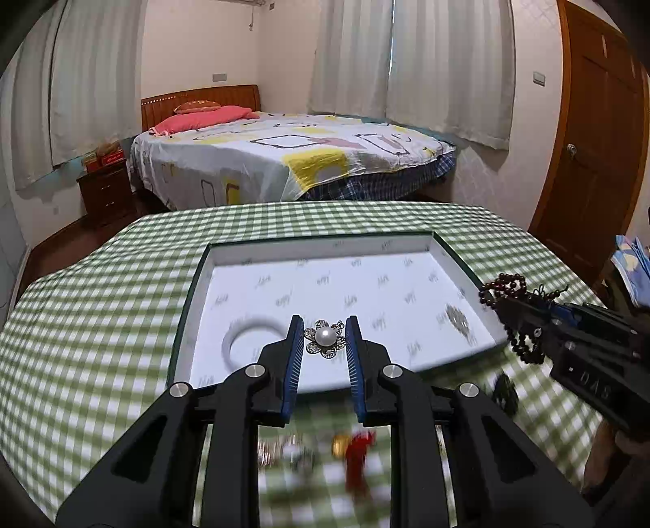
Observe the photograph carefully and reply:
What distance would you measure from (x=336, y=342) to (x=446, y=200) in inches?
73.76

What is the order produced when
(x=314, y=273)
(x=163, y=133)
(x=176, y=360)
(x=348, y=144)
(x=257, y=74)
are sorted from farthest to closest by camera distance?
(x=257, y=74)
(x=163, y=133)
(x=348, y=144)
(x=314, y=273)
(x=176, y=360)

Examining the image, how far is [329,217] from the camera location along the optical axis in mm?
494

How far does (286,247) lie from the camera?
0.336m

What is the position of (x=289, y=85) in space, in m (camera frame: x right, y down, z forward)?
(-0.373, -1.832, 2.110)

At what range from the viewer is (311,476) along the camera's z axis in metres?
0.133

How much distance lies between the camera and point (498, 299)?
14.4 cm

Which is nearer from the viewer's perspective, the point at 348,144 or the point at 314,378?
the point at 314,378

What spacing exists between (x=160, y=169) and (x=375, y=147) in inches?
46.10

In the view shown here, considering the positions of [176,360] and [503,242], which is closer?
[176,360]

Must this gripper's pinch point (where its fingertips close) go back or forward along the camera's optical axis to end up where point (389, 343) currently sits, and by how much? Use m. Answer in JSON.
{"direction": "forward", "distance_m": 0.107}

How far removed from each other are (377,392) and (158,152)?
5.293ft

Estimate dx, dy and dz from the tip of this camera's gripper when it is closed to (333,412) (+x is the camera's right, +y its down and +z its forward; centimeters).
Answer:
(0.7, 8.9, 4.9)

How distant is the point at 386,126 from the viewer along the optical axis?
4.888 feet

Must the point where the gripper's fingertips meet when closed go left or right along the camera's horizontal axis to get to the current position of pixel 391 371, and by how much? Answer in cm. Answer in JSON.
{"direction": "right", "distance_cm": 2.2}

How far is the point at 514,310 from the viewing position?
5.07 inches

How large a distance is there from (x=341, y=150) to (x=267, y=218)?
1.141 feet

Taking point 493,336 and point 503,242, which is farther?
point 503,242

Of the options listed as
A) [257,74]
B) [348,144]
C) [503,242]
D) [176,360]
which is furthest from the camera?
[257,74]

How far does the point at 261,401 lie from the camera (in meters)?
0.066

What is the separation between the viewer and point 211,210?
520mm

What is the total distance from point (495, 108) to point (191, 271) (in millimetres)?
1775

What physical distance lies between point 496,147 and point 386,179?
1.007 metres

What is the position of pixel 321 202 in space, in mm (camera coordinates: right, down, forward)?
(-10, -138, 564)

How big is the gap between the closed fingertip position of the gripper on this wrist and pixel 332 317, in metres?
0.138

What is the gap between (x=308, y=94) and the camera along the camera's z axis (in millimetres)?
2039

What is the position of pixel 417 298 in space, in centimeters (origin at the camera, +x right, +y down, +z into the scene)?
(11.2, 4.5, 29.2)
